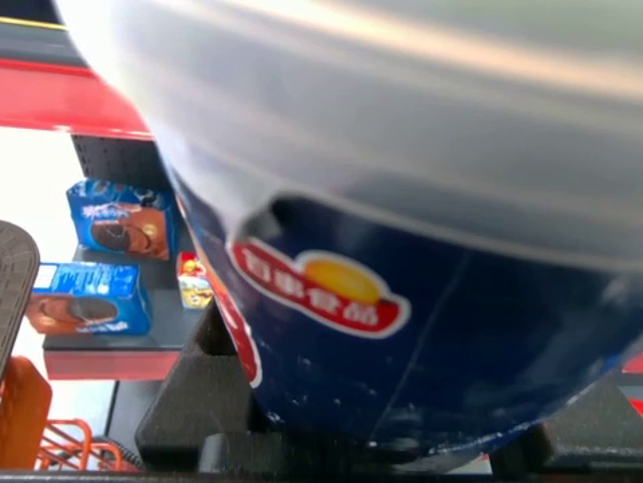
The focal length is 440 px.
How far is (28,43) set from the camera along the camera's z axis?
10.82 inches

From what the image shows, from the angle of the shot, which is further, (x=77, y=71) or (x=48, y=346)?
(x=48, y=346)

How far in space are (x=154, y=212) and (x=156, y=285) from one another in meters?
0.10

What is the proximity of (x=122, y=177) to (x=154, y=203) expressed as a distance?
2.48 inches

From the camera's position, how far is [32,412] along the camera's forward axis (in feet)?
0.92

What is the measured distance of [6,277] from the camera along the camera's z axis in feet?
0.74

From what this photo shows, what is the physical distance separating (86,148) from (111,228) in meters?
0.11

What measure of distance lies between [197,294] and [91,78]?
36.0 cm

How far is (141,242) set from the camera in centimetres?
62.5

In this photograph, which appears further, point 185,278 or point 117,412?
point 117,412

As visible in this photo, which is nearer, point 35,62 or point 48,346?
point 35,62

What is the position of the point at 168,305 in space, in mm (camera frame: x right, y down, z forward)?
(-210, 88, 605)

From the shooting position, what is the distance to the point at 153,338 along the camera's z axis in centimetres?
57.7

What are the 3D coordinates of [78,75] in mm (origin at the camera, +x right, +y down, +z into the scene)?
(-148, -101, 271)

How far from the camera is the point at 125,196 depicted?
0.59 metres

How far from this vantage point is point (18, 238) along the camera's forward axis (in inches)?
9.49

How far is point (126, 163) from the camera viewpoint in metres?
0.60

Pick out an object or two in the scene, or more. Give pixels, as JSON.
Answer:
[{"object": "dark blue tub", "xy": [440, 309]}]
